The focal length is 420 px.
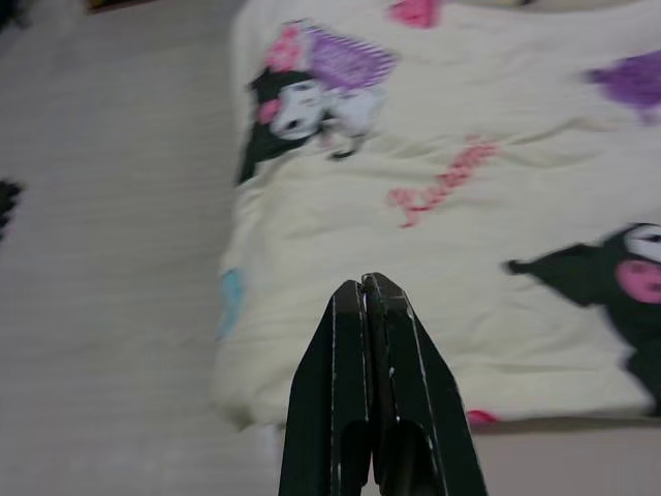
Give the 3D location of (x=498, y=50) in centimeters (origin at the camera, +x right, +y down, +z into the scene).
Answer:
(20.9, -25.6, 53.6)

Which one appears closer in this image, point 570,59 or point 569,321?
point 569,321

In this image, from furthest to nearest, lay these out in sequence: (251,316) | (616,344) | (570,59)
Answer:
1. (570,59)
2. (251,316)
3. (616,344)

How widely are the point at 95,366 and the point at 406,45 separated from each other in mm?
852

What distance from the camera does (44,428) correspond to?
33.35 inches

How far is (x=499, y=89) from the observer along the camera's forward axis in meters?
0.507

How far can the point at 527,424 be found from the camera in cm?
35.1

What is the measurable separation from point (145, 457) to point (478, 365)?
720 millimetres

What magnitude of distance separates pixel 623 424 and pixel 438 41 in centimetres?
47.0

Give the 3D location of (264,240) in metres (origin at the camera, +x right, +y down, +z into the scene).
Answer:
(-0.077, -0.012, 0.478)

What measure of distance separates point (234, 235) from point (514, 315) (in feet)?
1.127

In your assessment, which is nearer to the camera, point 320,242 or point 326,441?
point 326,441

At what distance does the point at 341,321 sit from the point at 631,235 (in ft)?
1.393

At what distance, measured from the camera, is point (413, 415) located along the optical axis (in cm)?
6.6

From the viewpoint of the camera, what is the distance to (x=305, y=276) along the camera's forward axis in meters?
0.433

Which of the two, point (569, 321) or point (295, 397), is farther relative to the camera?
point (569, 321)

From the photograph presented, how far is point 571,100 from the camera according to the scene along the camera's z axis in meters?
0.494

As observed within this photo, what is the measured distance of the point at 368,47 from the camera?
1.820ft

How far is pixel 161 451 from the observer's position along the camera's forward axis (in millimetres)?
815

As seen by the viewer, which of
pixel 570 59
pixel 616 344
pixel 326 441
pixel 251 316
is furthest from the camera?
pixel 570 59

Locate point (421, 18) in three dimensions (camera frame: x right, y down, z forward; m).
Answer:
(0.120, -0.316, 0.570)

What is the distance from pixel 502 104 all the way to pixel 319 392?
1.663ft

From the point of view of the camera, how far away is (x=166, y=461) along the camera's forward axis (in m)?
0.807
